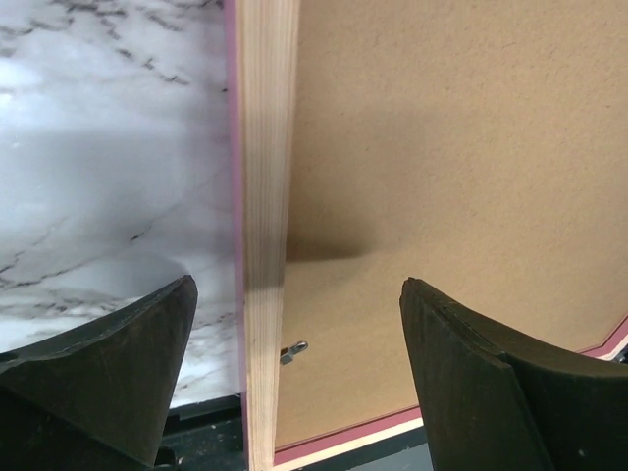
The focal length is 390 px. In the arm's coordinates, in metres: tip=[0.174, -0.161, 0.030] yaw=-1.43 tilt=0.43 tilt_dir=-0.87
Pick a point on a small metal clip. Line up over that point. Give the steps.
Small metal clip: at (287, 355)
Spot straight below the gripper: (288, 265)
Offset right in the picture ≈ -0.005 m
Offset up in the picture ≈ -0.054 m
Picture right, in the arm's axes = (cos(yaw), sin(yaw)) = (cos(-1.43), sin(-1.43)) = (0.140, -0.990)
Picture up, in the arm's axes = (-sin(yaw), cos(yaw)) = (0.990, 0.140)
Move = offset right * picture right + offset up * picture up = -0.005 * (0.140, -0.990) + (-0.054) * (0.990, 0.140) = (-0.054, -0.003) m
New position = tip + move = (0.174, -0.161) + (-0.054, -0.003) = (0.120, -0.164) m
Length of the move = sqrt((-0.054)^2 + (-0.003)^2) = 0.054 m
Lined up already (within 0.02 m)? 0.054 >= 0.02, so no
